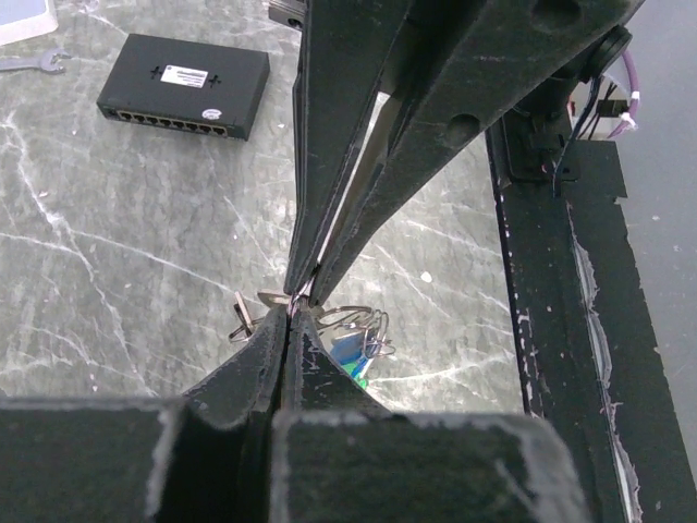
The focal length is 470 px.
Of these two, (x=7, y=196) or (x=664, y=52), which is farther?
(x=664, y=52)

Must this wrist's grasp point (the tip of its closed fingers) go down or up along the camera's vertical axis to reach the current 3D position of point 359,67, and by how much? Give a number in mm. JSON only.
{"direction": "up", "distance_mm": 61}

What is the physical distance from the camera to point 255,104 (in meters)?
0.484

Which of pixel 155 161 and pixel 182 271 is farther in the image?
pixel 155 161

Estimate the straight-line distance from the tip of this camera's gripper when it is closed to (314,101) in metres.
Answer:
0.068

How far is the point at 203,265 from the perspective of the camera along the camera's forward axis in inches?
16.91

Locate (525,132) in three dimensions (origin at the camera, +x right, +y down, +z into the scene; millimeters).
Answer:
(178, -131, 491)

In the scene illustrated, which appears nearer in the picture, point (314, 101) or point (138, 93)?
point (314, 101)

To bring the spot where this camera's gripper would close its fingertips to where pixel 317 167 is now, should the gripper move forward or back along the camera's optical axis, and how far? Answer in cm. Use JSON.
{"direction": "back", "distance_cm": 2.4}

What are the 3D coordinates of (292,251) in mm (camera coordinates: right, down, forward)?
(-19, -3, 155)

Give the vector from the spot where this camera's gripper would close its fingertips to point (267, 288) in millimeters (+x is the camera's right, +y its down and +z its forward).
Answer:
(-57, 6, 277)

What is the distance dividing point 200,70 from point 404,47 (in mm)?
442

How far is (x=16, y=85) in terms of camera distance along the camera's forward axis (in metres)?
0.496

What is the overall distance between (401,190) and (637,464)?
37.9 cm

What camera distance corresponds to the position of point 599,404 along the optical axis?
0.402 m

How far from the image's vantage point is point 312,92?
0.356ft

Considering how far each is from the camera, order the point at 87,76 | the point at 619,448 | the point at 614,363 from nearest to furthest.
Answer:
the point at 619,448 → the point at 614,363 → the point at 87,76

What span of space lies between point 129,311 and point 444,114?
381 millimetres

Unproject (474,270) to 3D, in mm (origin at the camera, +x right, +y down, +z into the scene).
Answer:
(115, 8, 444)

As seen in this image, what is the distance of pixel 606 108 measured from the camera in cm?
51.5

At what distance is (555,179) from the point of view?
0.471 meters

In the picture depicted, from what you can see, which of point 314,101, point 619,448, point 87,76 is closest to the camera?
point 314,101

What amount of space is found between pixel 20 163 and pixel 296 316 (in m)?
0.475

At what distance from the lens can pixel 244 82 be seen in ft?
1.581

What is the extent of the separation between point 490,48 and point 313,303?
0.095 m

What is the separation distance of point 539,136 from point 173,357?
1.346 feet

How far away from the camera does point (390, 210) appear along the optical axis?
0.435ft
